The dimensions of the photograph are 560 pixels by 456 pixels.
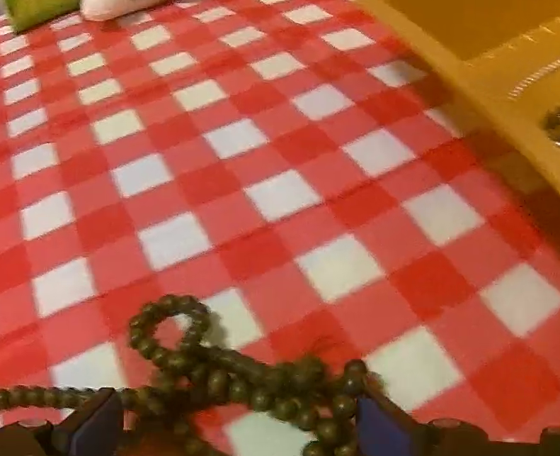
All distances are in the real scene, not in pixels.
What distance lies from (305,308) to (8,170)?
0.20m

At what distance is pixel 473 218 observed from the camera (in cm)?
21.8

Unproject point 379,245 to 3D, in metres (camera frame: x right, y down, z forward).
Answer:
(0.041, 0.007, 0.215)

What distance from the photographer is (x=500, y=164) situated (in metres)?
0.24

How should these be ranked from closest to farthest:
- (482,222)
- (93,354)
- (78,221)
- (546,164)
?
1. (546,164)
2. (93,354)
3. (482,222)
4. (78,221)

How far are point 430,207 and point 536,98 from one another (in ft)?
0.33

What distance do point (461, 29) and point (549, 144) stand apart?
5.25 inches

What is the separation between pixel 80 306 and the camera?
0.21 metres

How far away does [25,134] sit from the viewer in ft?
1.00

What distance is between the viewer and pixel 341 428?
154 millimetres

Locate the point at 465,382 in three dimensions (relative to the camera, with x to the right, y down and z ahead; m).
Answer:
(0.064, 0.052, 0.168)

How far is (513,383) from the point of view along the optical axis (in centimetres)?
16.5

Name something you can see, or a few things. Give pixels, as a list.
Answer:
- long dark bead necklace (246, 415)

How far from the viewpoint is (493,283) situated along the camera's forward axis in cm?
19.4

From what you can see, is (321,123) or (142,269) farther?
(321,123)

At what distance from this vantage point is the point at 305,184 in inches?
9.65

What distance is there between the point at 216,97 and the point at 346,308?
0.547 feet

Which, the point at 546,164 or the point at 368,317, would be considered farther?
the point at 368,317
